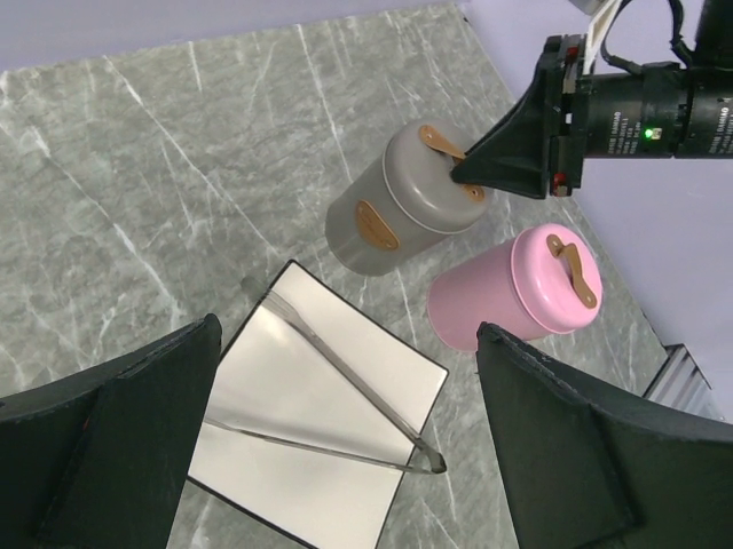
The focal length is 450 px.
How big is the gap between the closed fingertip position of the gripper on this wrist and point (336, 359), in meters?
0.313

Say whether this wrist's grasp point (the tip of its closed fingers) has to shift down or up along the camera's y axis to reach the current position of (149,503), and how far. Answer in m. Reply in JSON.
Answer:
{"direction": "down", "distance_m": 0.035}

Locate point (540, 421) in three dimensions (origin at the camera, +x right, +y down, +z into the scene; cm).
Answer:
(3.8, 3.1, 9.6)

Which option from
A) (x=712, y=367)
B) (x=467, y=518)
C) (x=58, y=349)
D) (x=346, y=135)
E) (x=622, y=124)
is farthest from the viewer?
(x=712, y=367)

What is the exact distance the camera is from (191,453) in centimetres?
12.8

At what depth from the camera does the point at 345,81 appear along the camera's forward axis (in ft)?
1.917

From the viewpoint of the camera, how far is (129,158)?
1.400 feet

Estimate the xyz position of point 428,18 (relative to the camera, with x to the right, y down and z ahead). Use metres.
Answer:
(0.102, -0.411, 0.707)

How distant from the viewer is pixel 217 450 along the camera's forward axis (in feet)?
1.240

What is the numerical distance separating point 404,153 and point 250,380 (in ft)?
0.798

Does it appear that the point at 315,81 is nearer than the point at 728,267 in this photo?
Yes

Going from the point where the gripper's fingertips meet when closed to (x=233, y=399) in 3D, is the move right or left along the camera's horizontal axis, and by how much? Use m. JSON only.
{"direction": "left", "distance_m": 0.111}

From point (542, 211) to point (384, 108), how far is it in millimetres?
297

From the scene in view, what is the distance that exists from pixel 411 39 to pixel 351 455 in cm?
59.0

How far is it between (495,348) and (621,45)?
72.2 cm

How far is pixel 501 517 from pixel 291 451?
268 millimetres

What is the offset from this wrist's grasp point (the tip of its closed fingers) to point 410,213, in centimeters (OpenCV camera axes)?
(4.5, -7.2, 23.4)

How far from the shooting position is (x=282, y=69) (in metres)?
0.542

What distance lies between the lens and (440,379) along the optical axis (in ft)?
1.602

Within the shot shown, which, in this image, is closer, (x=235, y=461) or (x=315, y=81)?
(x=235, y=461)

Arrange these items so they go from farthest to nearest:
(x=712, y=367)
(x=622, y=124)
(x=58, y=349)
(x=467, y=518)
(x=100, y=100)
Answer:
(x=712, y=367) > (x=467, y=518) > (x=100, y=100) > (x=58, y=349) > (x=622, y=124)

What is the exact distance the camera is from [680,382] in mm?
741

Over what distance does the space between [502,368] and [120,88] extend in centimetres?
47.6

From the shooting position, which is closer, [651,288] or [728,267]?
[728,267]

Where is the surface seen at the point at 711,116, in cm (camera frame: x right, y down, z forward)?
(20.9, -9.8, 26.8)

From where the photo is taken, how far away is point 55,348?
14.03 inches

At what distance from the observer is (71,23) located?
39.7 centimetres
